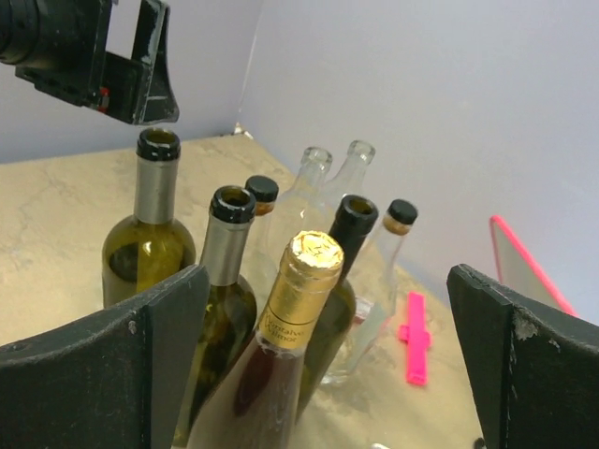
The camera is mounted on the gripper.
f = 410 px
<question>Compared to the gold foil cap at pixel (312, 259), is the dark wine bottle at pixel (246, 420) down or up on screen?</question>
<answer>down</answer>
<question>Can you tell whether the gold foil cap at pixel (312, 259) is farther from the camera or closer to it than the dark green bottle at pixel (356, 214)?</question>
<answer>closer</answer>
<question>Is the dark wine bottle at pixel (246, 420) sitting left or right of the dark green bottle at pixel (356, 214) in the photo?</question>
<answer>left</answer>
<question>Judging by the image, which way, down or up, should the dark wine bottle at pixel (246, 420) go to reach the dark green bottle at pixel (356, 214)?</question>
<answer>up</answer>
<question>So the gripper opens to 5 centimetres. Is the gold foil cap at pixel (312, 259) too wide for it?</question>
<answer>nope</answer>
